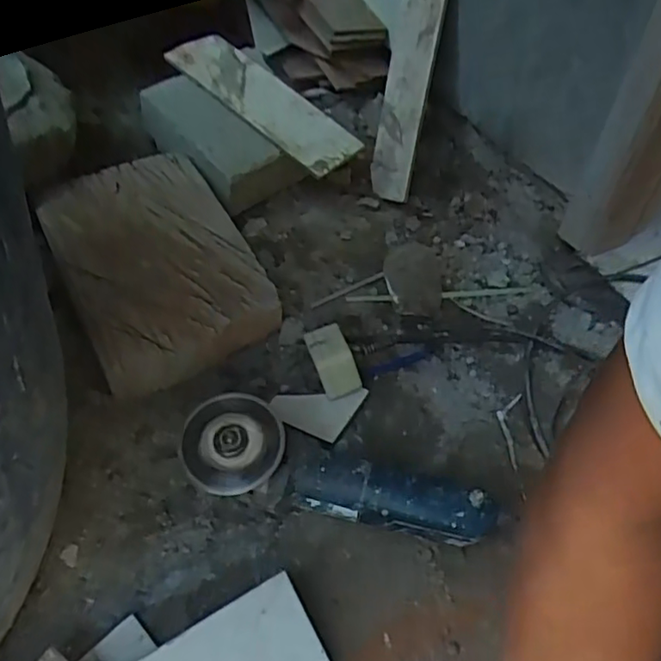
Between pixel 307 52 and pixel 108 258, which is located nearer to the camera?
pixel 108 258

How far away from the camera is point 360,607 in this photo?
0.554 metres

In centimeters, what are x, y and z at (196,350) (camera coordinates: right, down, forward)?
(-14.1, 2.1, 64.8)

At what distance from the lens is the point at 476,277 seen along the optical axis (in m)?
0.811

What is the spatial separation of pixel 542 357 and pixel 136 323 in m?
0.459

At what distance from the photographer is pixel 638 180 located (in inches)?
26.19

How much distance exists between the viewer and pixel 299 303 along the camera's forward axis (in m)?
0.774

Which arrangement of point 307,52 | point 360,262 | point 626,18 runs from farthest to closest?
point 307,52
point 360,262
point 626,18

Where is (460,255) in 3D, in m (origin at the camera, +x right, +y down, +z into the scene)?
(0.178, -0.103, 0.839)

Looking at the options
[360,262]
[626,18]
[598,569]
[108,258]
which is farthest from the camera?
[360,262]

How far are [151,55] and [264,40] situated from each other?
308mm

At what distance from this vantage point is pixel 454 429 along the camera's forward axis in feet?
2.201

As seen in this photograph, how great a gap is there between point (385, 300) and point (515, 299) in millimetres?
165

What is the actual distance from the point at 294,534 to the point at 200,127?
55.2 centimetres

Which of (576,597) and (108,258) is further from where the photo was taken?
(108,258)

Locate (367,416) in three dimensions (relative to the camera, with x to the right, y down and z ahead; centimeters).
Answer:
(4.1, 9.5, 68.0)

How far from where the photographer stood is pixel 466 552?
572mm

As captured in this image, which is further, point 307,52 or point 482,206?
point 307,52

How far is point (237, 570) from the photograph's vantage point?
568 mm

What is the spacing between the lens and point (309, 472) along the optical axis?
0.563 meters

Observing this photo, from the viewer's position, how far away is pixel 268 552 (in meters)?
0.583

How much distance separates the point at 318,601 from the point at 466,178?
2.086ft

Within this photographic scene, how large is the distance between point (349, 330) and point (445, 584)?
1.008 ft
